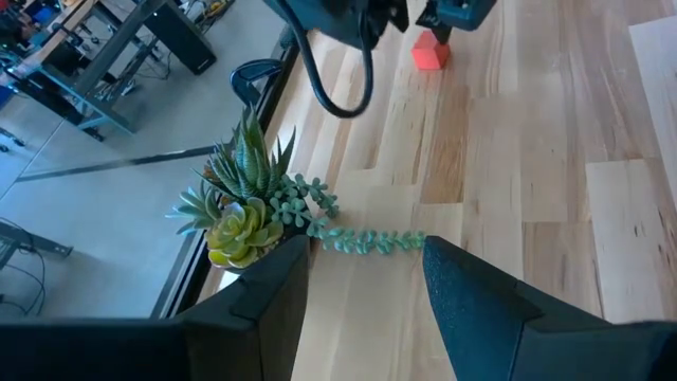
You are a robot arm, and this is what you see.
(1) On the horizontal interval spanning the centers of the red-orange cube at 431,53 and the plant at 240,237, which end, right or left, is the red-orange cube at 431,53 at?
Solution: right
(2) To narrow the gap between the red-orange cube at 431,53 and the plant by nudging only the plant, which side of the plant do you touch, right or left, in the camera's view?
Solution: left
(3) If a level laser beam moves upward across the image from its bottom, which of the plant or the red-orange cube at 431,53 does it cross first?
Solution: the plant
